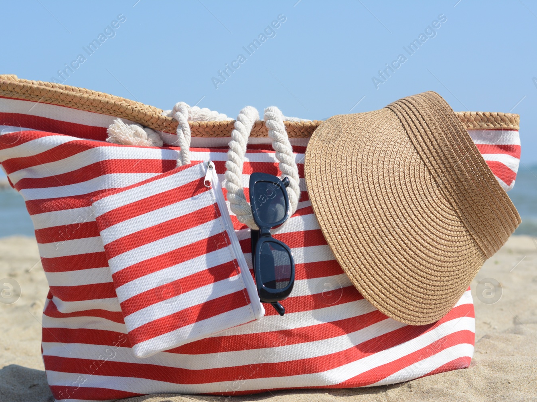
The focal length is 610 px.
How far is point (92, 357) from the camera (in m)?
0.677
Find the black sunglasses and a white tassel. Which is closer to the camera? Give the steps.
Black sunglasses: at (266, 245), depth ~ 58.9 cm
White tassel: at (132, 135), depth ~ 67.2 cm
Depths: 58.9 < 67.2
Answer: black sunglasses
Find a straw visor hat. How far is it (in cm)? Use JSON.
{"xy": [406, 205], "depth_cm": 65.7}
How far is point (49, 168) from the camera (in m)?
0.669
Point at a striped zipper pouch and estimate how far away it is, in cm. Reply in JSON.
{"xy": [175, 259], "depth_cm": 59.3}
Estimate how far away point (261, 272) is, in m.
0.579
